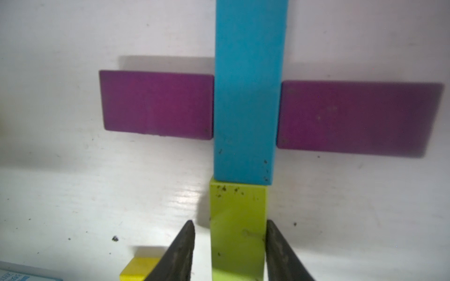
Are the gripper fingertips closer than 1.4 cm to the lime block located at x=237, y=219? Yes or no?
No.
